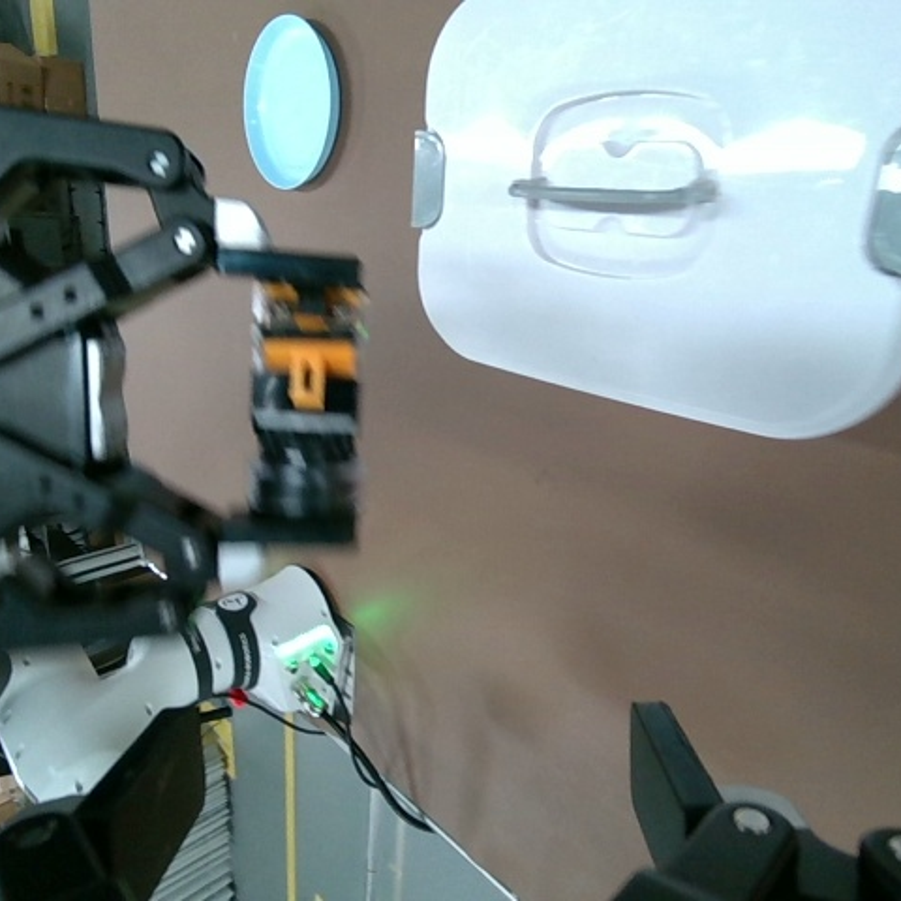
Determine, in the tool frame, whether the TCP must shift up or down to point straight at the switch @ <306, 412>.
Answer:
up
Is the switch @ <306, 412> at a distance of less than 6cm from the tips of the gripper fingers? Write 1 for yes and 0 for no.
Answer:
0
